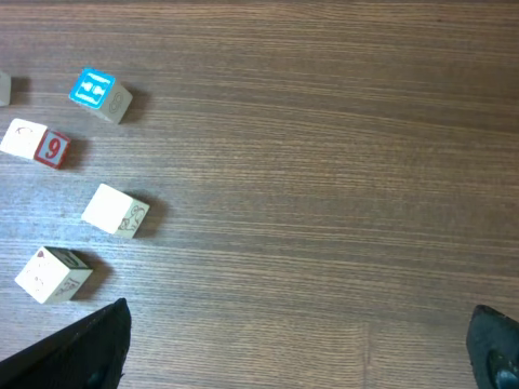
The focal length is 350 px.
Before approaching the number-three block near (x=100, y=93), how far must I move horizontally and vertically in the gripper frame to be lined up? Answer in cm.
16.5 cm left / 2.7 cm up.
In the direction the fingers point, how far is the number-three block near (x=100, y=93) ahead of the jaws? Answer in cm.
Roughly 22.0 cm.
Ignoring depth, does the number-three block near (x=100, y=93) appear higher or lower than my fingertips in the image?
Higher.
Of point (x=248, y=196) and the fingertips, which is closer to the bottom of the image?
The fingertips.
